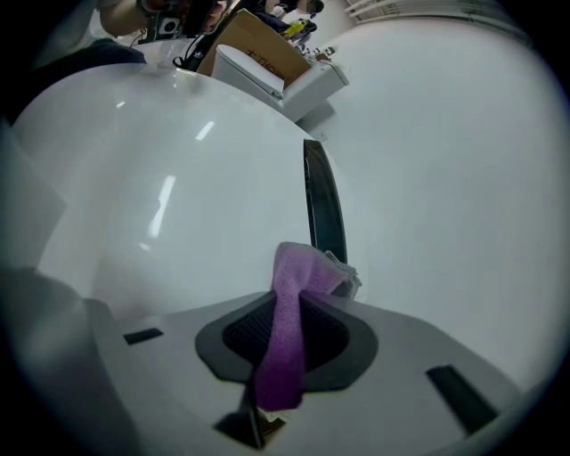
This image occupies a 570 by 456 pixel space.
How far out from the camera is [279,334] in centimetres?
8.8

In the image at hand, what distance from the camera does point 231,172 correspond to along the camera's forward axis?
0.412ft

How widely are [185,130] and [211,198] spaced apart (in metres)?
0.088

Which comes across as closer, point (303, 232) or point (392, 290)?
point (303, 232)

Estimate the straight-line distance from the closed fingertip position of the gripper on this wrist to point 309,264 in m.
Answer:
0.035

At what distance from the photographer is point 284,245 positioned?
132 mm

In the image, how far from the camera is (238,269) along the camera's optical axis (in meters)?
0.102

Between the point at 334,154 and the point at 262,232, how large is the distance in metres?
0.536

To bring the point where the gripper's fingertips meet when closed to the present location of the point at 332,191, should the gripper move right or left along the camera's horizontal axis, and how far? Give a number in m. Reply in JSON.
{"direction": "right", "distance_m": 0.075}

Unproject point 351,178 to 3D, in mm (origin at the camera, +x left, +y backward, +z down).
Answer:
(-220, -426, -169)

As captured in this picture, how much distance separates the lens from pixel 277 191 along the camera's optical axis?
155mm

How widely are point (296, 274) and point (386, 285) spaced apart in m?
0.309

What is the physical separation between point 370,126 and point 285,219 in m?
0.575

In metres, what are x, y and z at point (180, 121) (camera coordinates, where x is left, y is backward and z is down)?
(0.118, -0.101, -0.116)

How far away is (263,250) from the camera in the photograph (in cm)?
12.1

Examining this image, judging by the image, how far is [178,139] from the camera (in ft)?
0.318

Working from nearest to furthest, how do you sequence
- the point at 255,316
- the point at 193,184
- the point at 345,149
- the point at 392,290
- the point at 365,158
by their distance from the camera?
the point at 255,316, the point at 193,184, the point at 392,290, the point at 365,158, the point at 345,149

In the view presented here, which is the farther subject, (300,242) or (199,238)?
(300,242)

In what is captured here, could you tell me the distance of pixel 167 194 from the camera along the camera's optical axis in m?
0.083

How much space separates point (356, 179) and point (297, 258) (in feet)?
1.361

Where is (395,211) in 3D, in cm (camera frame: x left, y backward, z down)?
(-29.2, -30.6, -4.3)

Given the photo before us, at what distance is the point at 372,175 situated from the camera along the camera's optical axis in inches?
14.73

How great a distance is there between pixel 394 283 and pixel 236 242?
364 mm

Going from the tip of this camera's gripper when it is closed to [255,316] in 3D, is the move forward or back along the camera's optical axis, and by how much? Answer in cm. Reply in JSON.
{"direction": "back", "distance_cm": 3.2}

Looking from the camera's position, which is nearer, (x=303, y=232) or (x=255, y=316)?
(x=255, y=316)

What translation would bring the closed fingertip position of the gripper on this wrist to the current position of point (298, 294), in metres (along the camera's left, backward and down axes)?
(-0.016, 0.005, 0.001)

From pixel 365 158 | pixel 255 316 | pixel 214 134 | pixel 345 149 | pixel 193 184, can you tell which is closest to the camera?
pixel 255 316
